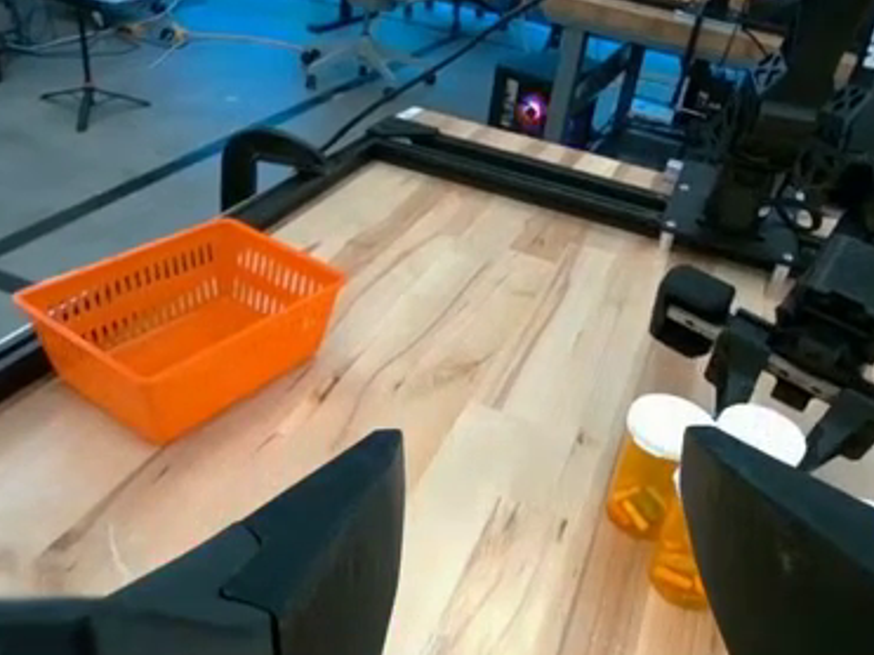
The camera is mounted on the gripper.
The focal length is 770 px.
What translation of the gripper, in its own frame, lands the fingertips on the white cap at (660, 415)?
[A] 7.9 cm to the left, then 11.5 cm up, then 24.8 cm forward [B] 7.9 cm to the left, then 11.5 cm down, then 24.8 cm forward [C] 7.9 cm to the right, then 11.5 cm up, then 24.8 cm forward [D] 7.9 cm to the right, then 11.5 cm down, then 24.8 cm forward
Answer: [D]
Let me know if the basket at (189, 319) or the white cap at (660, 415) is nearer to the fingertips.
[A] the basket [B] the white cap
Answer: [B]
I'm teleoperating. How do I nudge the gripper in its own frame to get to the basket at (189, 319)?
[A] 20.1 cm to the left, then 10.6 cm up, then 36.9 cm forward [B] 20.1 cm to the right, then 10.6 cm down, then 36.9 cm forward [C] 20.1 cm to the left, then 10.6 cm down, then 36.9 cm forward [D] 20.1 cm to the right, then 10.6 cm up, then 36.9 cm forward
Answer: [C]
